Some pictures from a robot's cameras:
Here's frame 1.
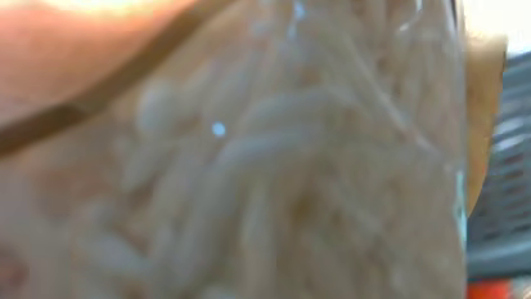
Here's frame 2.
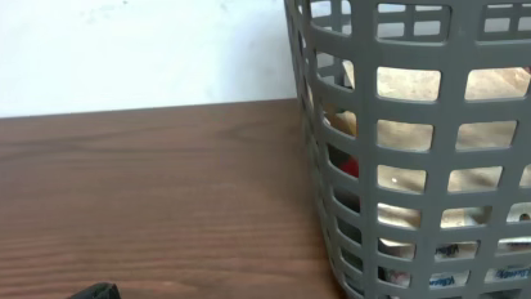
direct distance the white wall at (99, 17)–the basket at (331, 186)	18.6 inches
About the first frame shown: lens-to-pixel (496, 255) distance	16.3 inches
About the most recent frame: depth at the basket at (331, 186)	8.5 inches
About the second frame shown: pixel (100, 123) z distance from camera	23.4 inches
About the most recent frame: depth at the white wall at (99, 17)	22.6 inches
